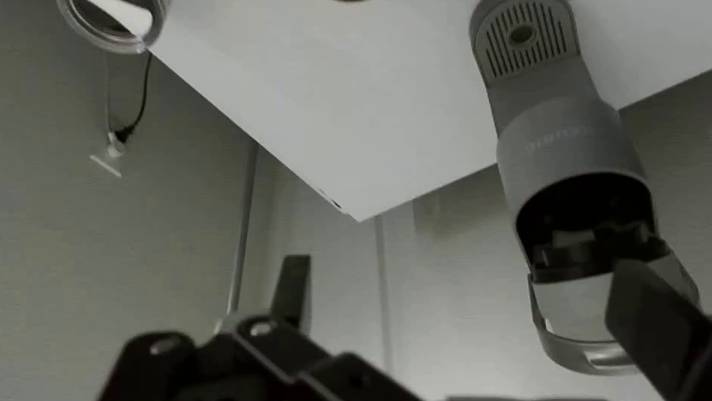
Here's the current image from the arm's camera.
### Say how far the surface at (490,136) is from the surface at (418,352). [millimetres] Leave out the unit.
420

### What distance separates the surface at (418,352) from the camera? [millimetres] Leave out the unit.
973

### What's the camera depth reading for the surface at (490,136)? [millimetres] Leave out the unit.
770

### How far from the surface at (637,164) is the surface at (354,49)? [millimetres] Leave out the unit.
360

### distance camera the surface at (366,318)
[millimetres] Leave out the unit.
1093

